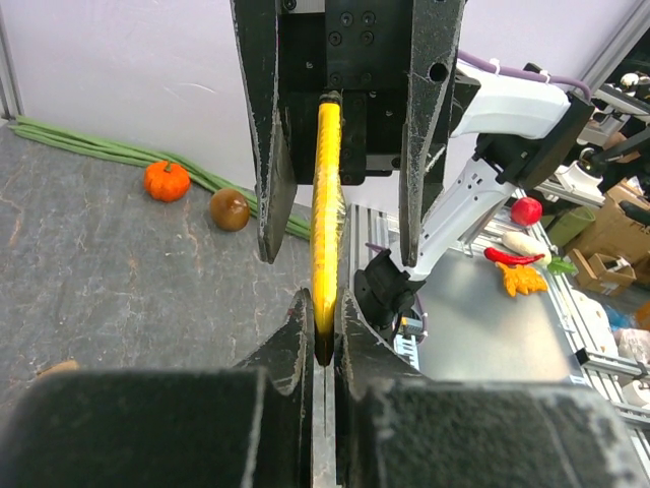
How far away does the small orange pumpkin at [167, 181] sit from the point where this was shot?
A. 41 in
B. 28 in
B
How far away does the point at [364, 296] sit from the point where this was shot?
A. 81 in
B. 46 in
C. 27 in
C
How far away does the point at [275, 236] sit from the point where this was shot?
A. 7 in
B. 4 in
A
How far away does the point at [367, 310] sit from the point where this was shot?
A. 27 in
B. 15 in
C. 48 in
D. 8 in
A
